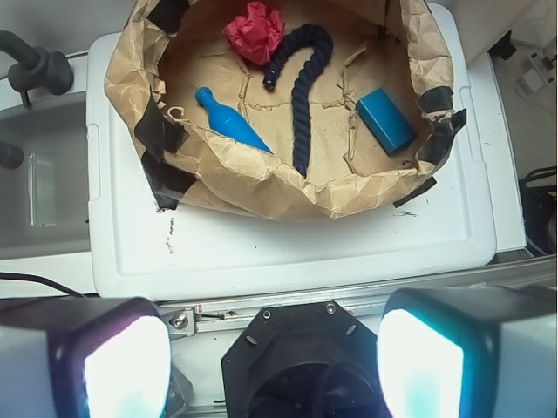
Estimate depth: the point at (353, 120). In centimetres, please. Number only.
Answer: 28.5
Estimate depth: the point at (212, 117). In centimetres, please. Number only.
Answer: 27.6
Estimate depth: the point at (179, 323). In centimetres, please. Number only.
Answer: 29.8
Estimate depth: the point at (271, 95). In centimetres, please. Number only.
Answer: 29.0
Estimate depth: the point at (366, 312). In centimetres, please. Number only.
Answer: 29.3
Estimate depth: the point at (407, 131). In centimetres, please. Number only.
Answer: 26.8
